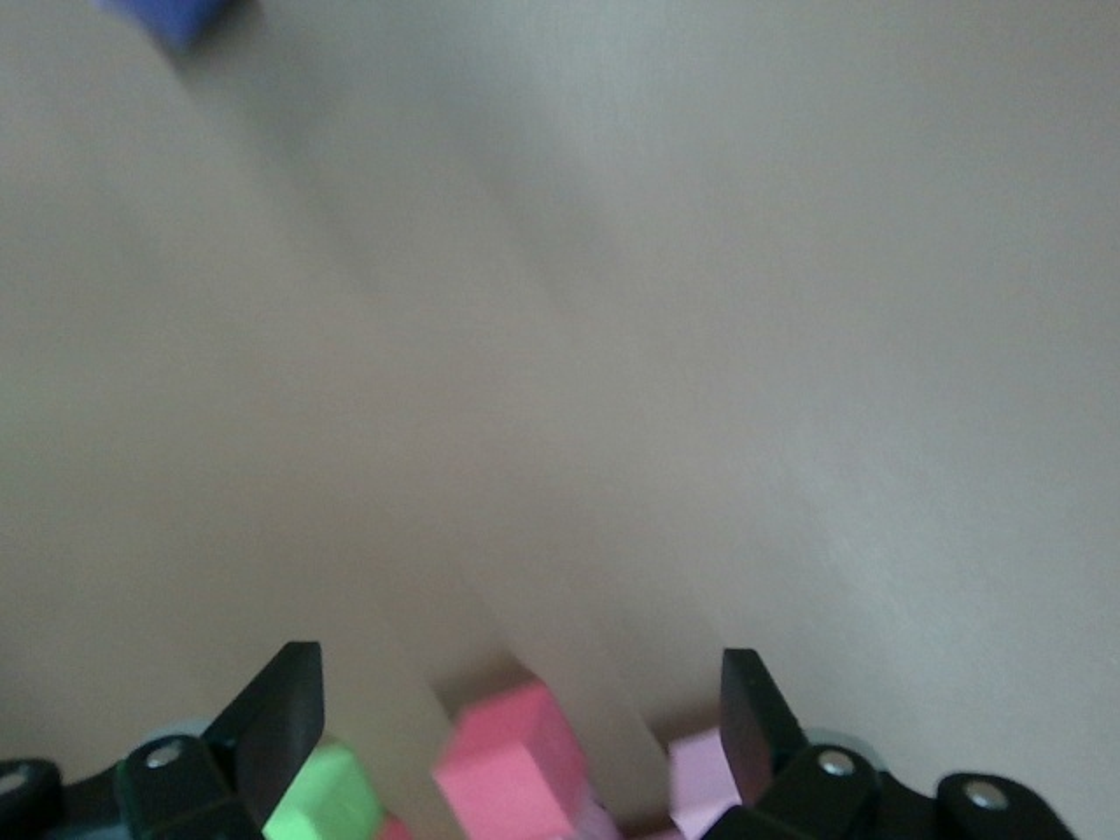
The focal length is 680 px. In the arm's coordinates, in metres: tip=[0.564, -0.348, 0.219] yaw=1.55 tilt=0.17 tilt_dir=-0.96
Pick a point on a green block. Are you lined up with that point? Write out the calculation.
Green block: at (328, 804)
Spot straight below the gripper: (603, 462)
Gap right in the picture ≈ -0.169 m
Gap up in the picture ≈ -0.213 m
Picture right, in the arm's axes = (cos(yaw), sin(yaw)) = (cos(1.55), sin(1.55)) = (0.021, 1.000)
Picture up, in the arm's axes = (-sin(yaw), cos(yaw)) = (-1.000, 0.021)
Move = gap right × picture right + gap up × picture up = -0.169 × (0.021, 1.000) + (-0.213) × (-1.000, 0.021) = (0.209, -0.173) m
Goal = tip + move = (0.564, -0.348) + (0.209, -0.173) = (0.773, -0.521) m
Distance to move = √(0.209² + (-0.173)²) = 0.271 m
Lined up (within 0.02 m)? 0.271 ≥ 0.02, so no
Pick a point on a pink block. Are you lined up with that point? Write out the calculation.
Pink block: at (511, 770)
Spot straight below the gripper: (603, 462)
Gap right in the picture ≈ -0.046 m
Gap up in the picture ≈ -0.160 m
Picture right, in the arm's axes = (cos(yaw), sin(yaw)) = (cos(1.55), sin(1.55)) = (0.021, 1.000)
Picture up, in the arm's axes = (-sin(yaw), cos(yaw)) = (-1.000, 0.021)
Move = gap right × picture right + gap up × picture up = -0.046 × (0.021, 1.000) + (-0.160) × (-1.000, 0.021) = (0.159, -0.049) m
Goal = tip + move = (0.564, -0.348) + (0.159, -0.049) = (0.723, -0.397) m
Distance to move = √(0.159² + (-0.049)²) = 0.166 m
Lined up (within 0.02 m)? 0.166 ≥ 0.02, so no
